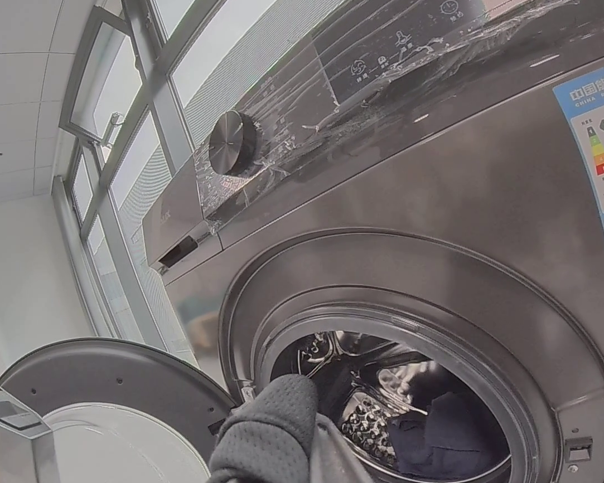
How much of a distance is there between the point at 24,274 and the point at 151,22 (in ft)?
10.26

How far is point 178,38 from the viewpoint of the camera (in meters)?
1.38

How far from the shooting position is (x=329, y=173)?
208 millimetres

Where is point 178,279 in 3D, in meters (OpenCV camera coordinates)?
(-0.179, 0.054, 0.398)

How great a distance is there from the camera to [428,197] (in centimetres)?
17.1

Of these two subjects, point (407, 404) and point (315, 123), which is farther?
point (407, 404)

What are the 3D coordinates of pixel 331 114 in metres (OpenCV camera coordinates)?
(0.020, -0.086, 0.188)

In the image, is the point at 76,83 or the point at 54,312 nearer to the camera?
the point at 76,83

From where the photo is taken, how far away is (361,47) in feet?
0.56

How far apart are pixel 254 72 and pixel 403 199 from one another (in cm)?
129.9

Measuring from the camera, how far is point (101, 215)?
2.42 meters

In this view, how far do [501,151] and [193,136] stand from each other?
164.7 centimetres

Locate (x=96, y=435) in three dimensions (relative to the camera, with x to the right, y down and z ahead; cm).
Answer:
(-26.1, 24.3, 26.9)

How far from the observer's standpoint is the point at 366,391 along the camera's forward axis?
60.0 centimetres

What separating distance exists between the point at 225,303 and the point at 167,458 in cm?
22.8

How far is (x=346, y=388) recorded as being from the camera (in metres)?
0.58

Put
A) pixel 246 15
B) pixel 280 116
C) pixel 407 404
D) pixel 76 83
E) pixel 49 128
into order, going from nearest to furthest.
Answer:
pixel 280 116, pixel 407 404, pixel 246 15, pixel 76 83, pixel 49 128

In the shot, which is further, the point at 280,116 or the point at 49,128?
the point at 49,128

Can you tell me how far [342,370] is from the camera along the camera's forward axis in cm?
58.7

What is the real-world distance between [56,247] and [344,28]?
13.830ft

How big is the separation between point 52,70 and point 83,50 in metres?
0.41

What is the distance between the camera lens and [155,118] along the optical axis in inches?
56.45

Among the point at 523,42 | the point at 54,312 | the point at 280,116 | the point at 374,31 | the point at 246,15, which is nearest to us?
the point at 523,42
